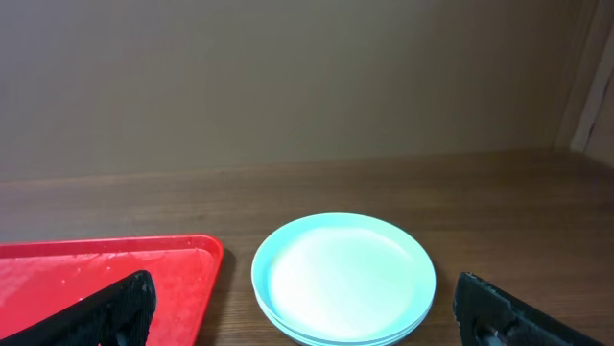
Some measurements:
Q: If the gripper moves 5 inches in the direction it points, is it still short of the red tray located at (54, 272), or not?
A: Yes
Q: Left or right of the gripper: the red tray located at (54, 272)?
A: Left
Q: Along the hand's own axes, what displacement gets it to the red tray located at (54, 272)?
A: 12.0 inches to the left, then 7.7 inches down, then 8.5 inches forward
